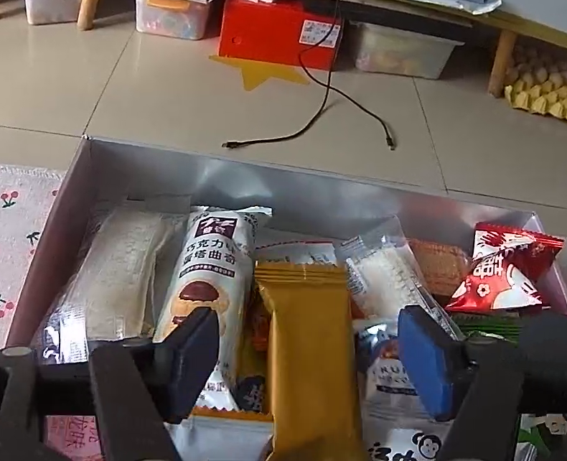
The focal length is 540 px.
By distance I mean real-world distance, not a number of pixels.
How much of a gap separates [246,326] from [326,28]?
834 mm

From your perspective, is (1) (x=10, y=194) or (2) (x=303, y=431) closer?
(2) (x=303, y=431)

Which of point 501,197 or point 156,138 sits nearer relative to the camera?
point 156,138

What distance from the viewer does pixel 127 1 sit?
1.019 meters

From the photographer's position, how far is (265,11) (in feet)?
2.988

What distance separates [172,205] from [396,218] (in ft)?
0.386

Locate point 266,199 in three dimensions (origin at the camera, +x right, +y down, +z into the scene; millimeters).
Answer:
(-9, -16, 275)

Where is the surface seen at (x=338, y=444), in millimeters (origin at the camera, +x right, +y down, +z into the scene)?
(18, 73, 171)

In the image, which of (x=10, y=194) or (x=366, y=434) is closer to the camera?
(x=366, y=434)

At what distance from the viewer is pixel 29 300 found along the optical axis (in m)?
0.184

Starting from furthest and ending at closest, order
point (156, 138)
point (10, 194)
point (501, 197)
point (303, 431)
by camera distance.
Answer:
point (501, 197) > point (156, 138) > point (10, 194) > point (303, 431)

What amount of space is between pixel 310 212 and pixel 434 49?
86.1cm

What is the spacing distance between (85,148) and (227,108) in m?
0.663

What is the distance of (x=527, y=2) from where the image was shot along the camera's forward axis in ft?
2.859

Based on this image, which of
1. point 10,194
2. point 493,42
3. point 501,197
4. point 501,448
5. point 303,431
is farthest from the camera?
point 493,42

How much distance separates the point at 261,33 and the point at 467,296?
0.814m

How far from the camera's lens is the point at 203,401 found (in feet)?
0.558

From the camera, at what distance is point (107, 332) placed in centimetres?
18.2

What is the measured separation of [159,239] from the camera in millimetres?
236

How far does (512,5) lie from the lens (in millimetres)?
880

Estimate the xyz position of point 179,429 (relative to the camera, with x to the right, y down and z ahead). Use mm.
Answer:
(-31, 60, 150)

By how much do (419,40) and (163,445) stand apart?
1044 mm

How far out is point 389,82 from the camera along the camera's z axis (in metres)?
1.027
